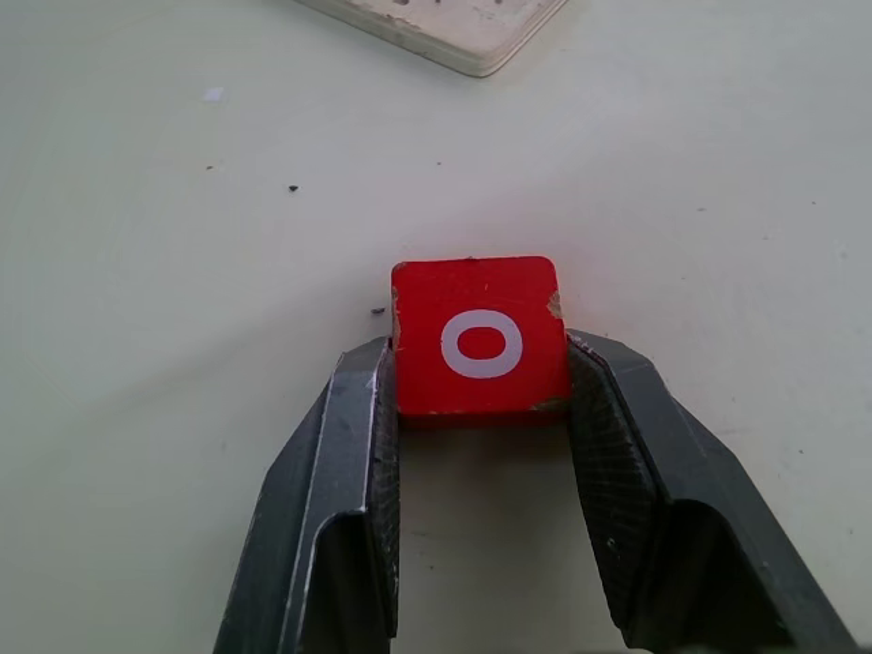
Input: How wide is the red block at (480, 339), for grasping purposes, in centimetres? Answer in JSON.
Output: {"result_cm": 3.0}
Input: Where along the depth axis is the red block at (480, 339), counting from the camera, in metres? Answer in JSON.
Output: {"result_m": 0.096}
